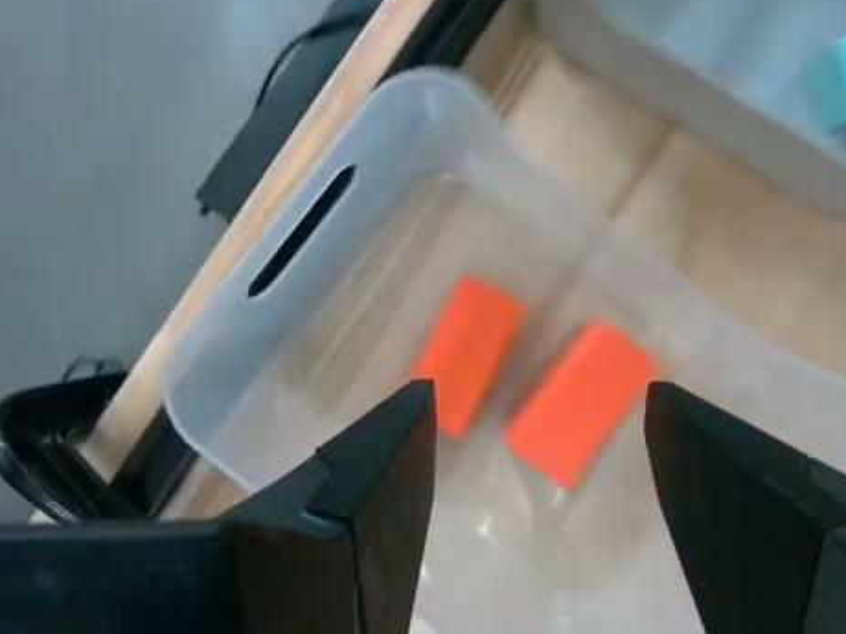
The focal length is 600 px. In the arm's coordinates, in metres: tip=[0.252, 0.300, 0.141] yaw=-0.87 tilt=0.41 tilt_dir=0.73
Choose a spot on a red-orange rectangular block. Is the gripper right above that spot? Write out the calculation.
Red-orange rectangular block: pixel (471, 337)
Where the gripper would land: (531, 372)
Gap right in the picture ≈ -0.024 m
Gap up in the picture ≈ 0.015 m
Picture right, in the arm's axes = (cos(yaw), sin(yaw)) = (cos(-0.87), sin(-0.87)) = (0.645, -0.764)
Picture up, in the arm's axes = (-sin(yaw), cos(yaw)) = (0.764, 0.645)
Move = gap right · picture right + gap up · picture up = -0.024 · (0.645, -0.764) + 0.015 · (0.764, 0.645) = (-0.004, 0.028) m
Goal = tip + move = (0.252, 0.300) + (-0.004, 0.028) = (0.248, 0.328) m
Distance to move = √((-0.004)² + 0.028²) = 0.028 m
Lined up (within 0.02 m)? 0.028 ≥ 0.02, so no
